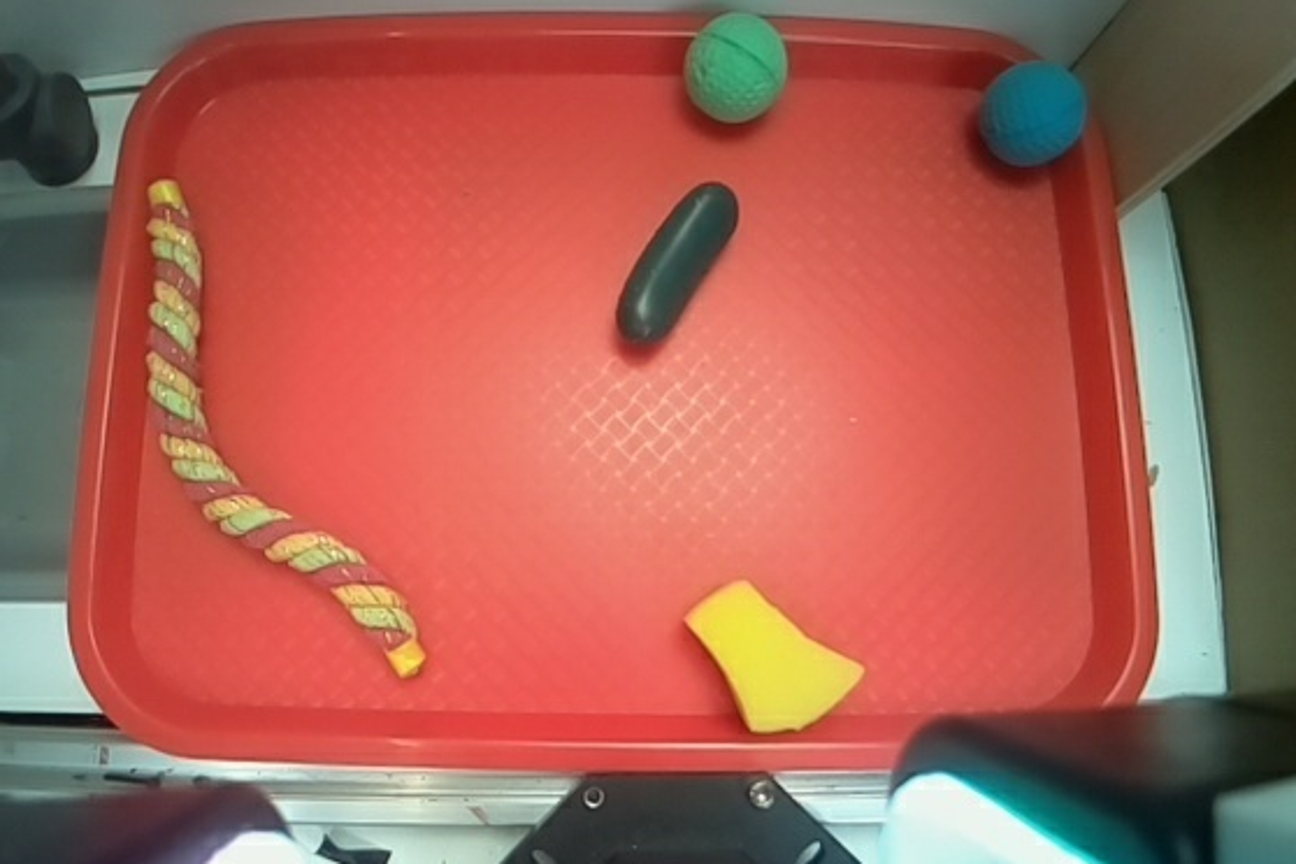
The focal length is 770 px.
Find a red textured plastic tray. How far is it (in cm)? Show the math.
Position in the image: (602, 628)
Edges: (89, 392), (1134, 392)
Size in pixels = 1134 - 89 = 1045 px
Real size: about 40.0 cm
Distance from the camera = focal length * real size / size in pixels = 770 * 40.0 / 1045 = 29.5 cm
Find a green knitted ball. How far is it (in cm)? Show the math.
Position in the image: (737, 66)
Edges: (737, 12), (737, 124)
Size in pixels = 124 - 12 = 112 px
Real size: about 4.1 cm
Distance from the camera = focal length * real size / size in pixels = 770 * 4.1 / 112 = 28.2 cm
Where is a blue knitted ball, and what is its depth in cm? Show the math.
Position in the image: (1034, 112)
Edges: (1034, 61), (1034, 166)
Size in pixels = 166 - 61 = 105 px
Real size: about 3.9 cm
Distance from the camera = focal length * real size / size in pixels = 770 * 3.9 / 105 = 28.6 cm
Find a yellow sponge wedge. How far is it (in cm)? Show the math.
Position in the image: (767, 658)
Edges: (736, 581), (818, 719)
Size in pixels = sqrt((818 - 736)^2 + (719 - 581)^2) = 161 px
Real size: about 5.4 cm
Distance from the camera = focal length * real size / size in pixels = 770 * 5.4 / 161 = 25.8 cm
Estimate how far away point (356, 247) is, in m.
0.30
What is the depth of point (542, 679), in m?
0.28
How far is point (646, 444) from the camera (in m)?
0.29
